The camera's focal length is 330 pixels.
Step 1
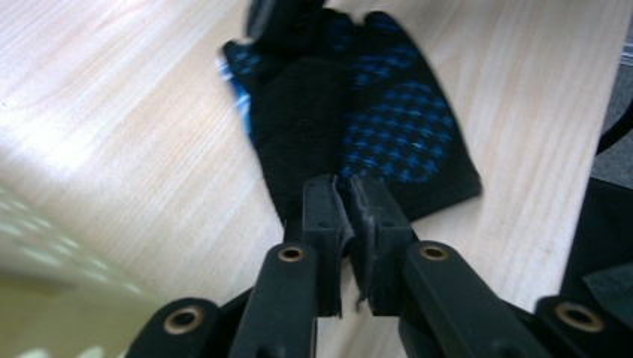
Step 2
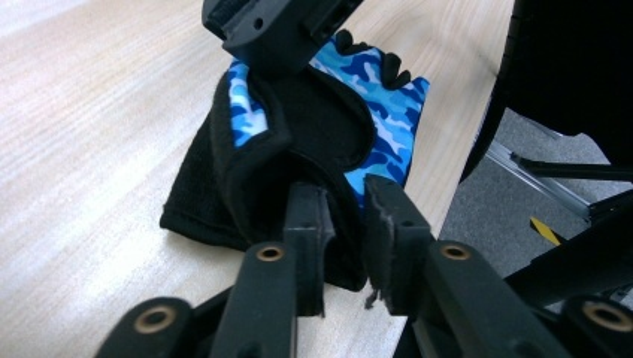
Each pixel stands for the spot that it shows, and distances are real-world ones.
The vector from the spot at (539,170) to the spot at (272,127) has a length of one hundred forty-one centimetres.
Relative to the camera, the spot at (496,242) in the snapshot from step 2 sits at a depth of one hundred two centimetres.
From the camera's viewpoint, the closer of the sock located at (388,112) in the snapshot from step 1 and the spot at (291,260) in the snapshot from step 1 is the spot at (291,260) in the snapshot from step 1.
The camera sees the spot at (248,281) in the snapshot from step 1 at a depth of twelve centimetres.
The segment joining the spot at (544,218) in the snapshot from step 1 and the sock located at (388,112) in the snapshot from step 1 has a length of seven centimetres.
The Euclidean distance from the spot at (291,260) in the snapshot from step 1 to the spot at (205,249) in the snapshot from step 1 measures seven centimetres.
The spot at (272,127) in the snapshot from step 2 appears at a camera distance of eight centimetres.
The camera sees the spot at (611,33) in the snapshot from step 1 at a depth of fourteen centimetres.
